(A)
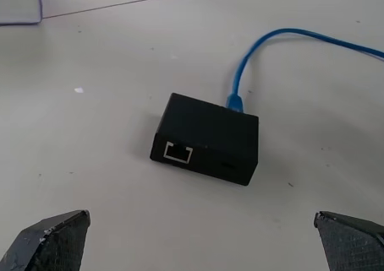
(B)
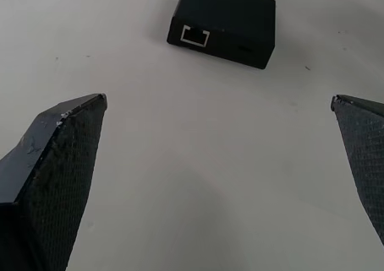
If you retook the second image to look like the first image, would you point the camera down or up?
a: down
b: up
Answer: b
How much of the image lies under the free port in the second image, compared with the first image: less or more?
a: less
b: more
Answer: b
